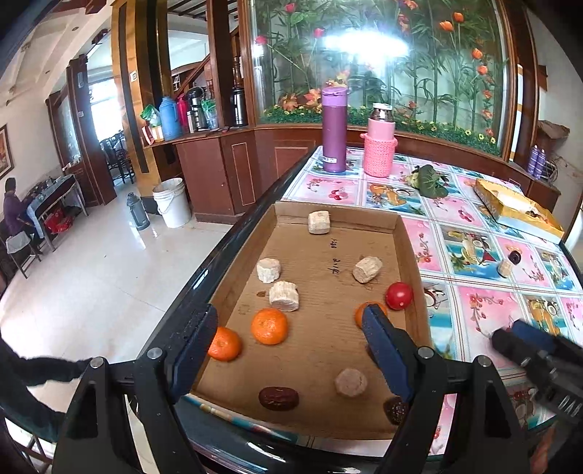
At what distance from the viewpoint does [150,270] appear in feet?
4.614

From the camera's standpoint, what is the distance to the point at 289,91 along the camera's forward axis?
1.218m

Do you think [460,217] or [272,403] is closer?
[272,403]

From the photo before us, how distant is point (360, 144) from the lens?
1.237 m

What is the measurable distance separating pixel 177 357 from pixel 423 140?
58.69 inches

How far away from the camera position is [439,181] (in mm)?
511

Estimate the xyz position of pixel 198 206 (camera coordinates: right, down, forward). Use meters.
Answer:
(-0.780, -0.325, 1.759)

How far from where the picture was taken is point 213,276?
0.953ft

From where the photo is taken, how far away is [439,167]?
1.815 ft

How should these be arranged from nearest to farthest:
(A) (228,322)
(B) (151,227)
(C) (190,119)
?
(A) (228,322), (C) (190,119), (B) (151,227)

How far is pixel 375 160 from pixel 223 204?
1.375 metres

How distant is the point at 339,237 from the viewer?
0.335 m

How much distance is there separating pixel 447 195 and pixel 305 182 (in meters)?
0.363

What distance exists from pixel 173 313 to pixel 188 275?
1226mm

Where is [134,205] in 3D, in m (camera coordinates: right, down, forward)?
(-1.447, -0.368, 1.691)

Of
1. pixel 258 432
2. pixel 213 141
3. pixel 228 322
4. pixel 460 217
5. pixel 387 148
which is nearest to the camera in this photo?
pixel 258 432

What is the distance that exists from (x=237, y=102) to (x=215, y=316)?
5.495 ft

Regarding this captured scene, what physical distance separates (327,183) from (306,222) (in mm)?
185

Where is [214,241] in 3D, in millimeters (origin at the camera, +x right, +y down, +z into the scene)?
(-567, -32, 1613)

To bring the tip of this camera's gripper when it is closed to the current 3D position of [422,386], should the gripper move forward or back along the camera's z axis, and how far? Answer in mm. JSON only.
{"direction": "back", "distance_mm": 79}

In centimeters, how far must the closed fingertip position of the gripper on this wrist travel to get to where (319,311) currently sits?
11.5

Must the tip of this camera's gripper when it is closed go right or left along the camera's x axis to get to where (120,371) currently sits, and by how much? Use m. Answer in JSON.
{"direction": "left", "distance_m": 0.064}

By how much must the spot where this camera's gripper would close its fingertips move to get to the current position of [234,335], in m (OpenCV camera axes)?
(-0.052, 0.049, 0.061)

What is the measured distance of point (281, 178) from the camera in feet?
1.751

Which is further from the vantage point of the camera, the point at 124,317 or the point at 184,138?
the point at 184,138

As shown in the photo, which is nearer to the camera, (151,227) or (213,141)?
(213,141)

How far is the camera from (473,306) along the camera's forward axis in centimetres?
21.3
